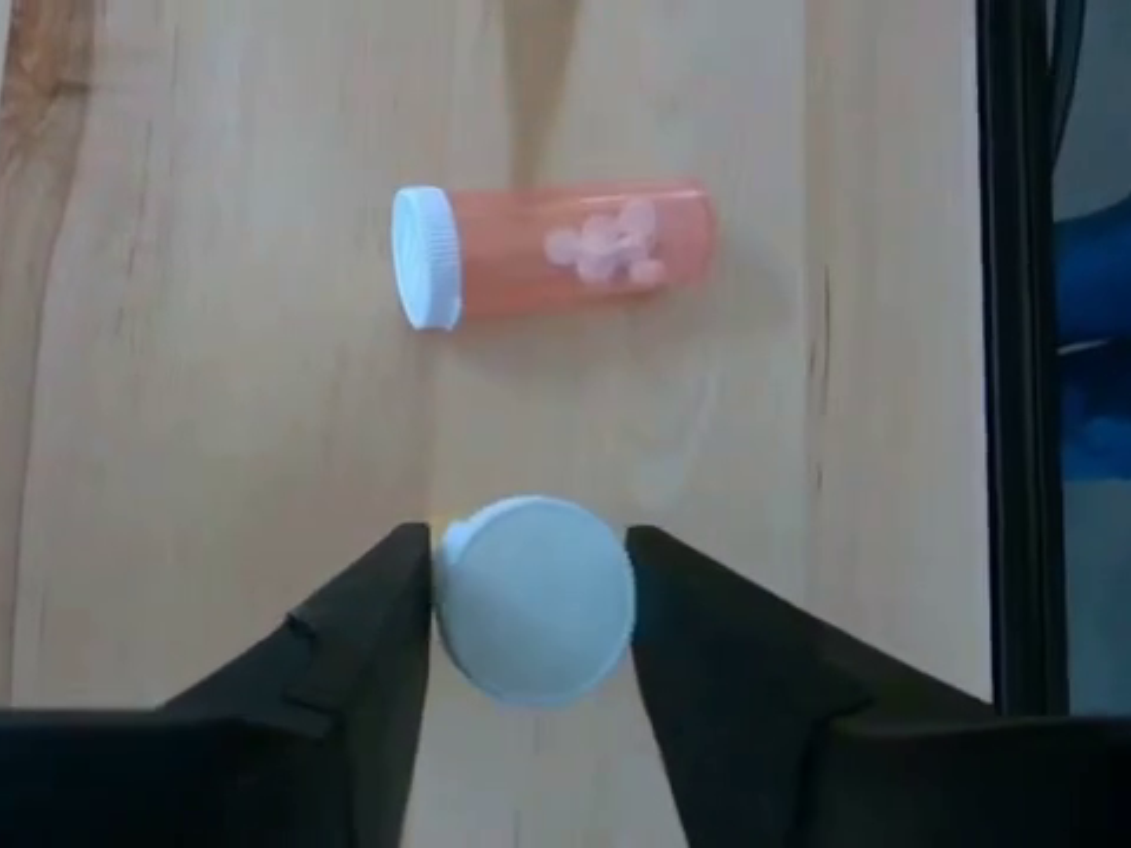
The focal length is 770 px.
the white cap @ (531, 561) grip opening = 2.4cm
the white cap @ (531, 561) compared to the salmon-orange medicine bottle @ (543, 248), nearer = The white cap
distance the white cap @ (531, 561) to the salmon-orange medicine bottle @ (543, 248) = 8.9cm
